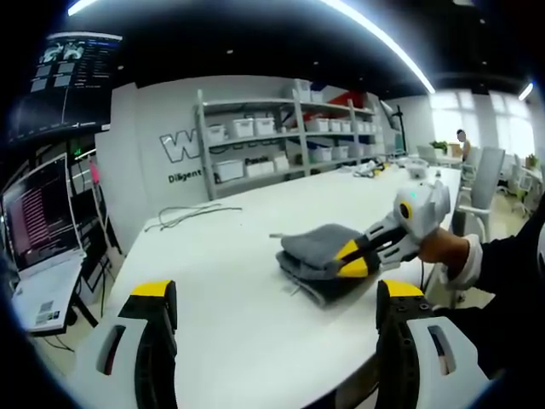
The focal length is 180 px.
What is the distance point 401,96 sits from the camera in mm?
4447

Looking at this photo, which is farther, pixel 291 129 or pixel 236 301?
pixel 291 129

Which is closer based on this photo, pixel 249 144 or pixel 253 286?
pixel 253 286

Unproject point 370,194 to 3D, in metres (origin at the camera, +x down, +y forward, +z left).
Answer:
(-0.046, 0.799, -0.469)

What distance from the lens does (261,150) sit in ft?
11.650

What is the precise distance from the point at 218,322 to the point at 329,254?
0.231 meters

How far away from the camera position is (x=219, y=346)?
0.643ft

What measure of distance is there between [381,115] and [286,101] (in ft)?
14.424

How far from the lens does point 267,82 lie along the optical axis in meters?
3.322

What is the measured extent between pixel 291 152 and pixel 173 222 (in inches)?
135.77

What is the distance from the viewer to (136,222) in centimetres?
227.5

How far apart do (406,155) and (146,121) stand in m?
3.968

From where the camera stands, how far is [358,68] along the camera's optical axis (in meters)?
3.130

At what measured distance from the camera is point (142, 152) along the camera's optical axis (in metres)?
2.327

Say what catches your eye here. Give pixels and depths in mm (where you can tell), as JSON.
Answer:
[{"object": "thin loose cable", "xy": [182, 217]}, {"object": "metal shelf rack", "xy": [289, 132], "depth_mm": 2955}, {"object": "broad white table", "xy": [213, 256], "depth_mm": 470}, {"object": "laptop", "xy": [37, 217]}, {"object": "grey towel", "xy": [317, 249], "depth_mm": 326}]

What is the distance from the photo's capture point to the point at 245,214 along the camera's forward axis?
805mm

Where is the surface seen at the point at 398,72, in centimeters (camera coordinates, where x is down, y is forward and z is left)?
(-349.7, 294.8, -325.1)

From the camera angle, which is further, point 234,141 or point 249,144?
point 249,144
